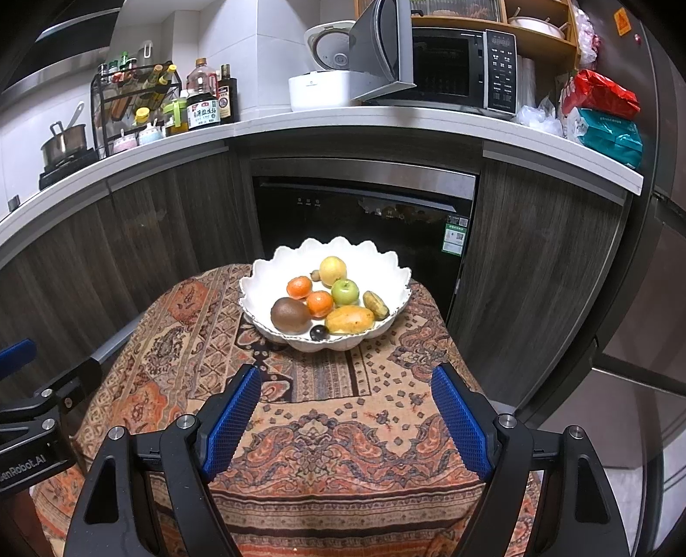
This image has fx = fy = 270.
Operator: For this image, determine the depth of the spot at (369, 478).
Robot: Around 227 millimeters.
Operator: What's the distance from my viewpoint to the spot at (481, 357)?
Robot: It's roughly 632 millimeters from the lens.
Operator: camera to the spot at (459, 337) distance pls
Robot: 639 millimeters, roughly.
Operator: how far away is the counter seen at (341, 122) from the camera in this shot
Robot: The counter seen at (341, 122) sits about 481 millimeters away.
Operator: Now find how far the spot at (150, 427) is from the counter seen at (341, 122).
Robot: approx 627 millimeters
